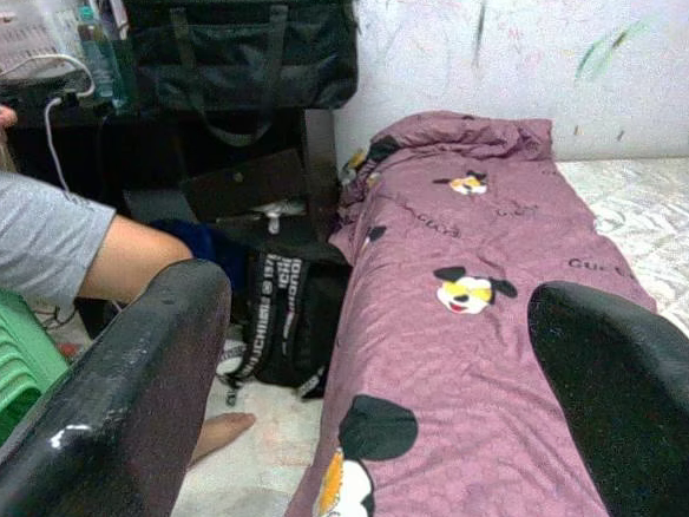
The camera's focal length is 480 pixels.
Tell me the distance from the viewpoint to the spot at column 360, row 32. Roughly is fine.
~1266 millimeters

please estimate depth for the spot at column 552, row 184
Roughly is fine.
~1101 millimeters

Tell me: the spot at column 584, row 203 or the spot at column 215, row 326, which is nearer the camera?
The spot at column 215, row 326

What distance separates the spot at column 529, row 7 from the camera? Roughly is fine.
~1203 millimeters

